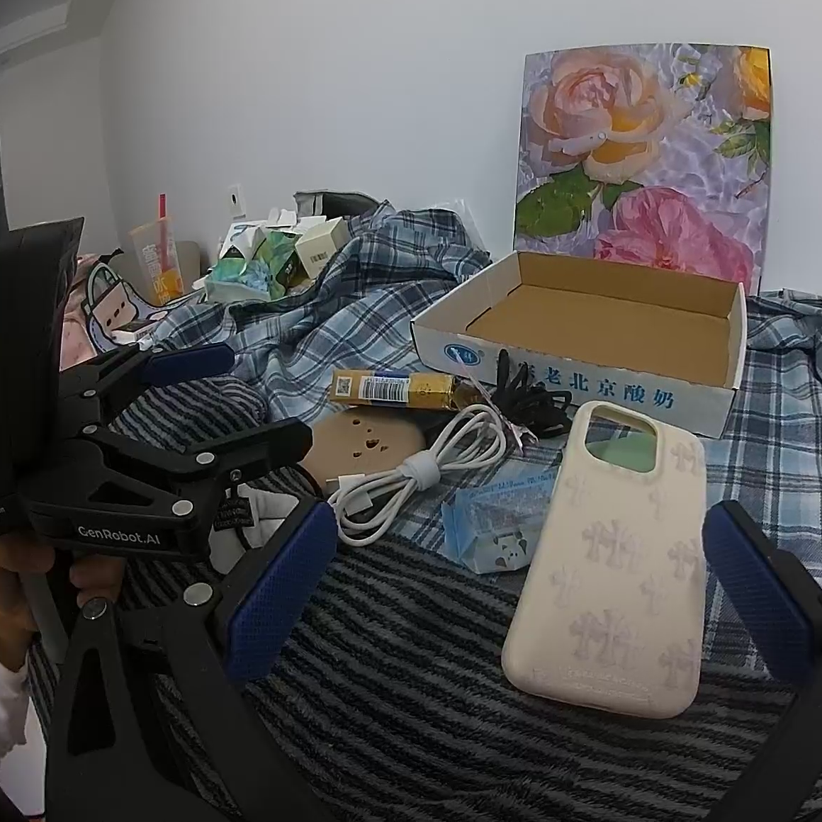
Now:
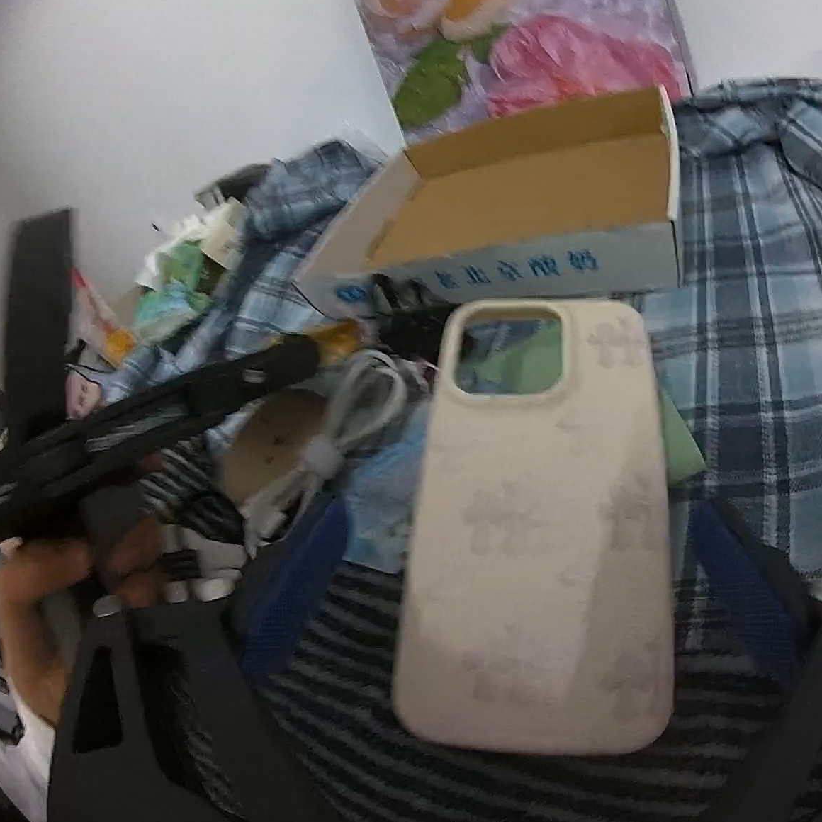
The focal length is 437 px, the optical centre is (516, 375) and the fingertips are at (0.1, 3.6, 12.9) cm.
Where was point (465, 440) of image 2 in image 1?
[588, 487]
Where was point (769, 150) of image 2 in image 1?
[804, 357]
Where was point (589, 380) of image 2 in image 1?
[669, 475]
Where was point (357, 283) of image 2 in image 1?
[473, 350]
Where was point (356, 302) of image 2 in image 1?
[464, 364]
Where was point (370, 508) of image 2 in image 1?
[487, 518]
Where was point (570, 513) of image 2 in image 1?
[650, 550]
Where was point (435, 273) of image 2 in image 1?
[549, 368]
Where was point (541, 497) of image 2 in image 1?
[633, 536]
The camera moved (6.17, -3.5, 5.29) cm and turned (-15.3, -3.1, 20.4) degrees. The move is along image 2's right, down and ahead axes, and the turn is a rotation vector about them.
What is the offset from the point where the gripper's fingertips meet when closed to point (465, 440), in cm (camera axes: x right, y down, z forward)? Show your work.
Match in image 1: (588, 487)
Lens distortion: small
Without the rotation = (588, 487) rotated by (15.3, 3.1, -20.4) degrees = (624, 335)
Disparity in x = 624 − 465 = 159 px
Pixels from centre = 624 − 516 = 108 px
Depth = (focal length × move right − pixels from centre × move ahead) / disparity = (437 × 6.17 − 108 × 5.29) / 159 = (2696.29 − 571.32) / 159 = 2124.97 / 159 = 13.4 cm
Right of the camera = (x − centre x) × depth / focal length = (465 − 516) × 13.4 / 437 = -1.6 cm
Down from the camera = (y − centre y) × depth / focal length = (440 − 375) × 13.4 / 437 = 2.0 cm
Offset = (right, down, depth) − fingertips = (-1.6, 2.0, 13.4) − (0.1, 3.6, 12.9) = (-1.7, -1.6, 0.5) cm
Would closing now pinch that exact spot? maybe
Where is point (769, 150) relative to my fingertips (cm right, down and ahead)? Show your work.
Match in image 1: (804, 357)
Lens distortion: too large to triangulate
Estimated depth ≈ 22.0 cm
Right of the camera ≈ 16.4 cm
Down from the camera ≈ -14.6 cm
Offset = (right, down, depth) − fingertips = (16.4, -14.6, 22.0) − (0.1, 3.6, 12.9) = (16.3, -18.2, 9.1) cm
Would closing now pinch that exact spot? no
